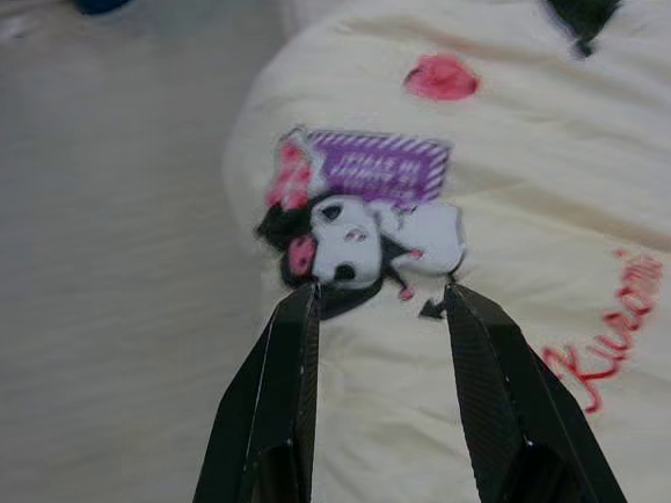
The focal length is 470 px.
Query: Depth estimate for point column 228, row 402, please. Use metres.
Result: 0.076 metres
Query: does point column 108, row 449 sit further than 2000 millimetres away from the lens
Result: nope
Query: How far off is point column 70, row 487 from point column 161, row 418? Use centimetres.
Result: 18.2 centimetres
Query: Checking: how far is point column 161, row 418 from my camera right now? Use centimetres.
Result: 85.8 centimetres
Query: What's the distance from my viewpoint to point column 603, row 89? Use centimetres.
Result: 40.4 centimetres
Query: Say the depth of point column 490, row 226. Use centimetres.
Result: 35.0 centimetres
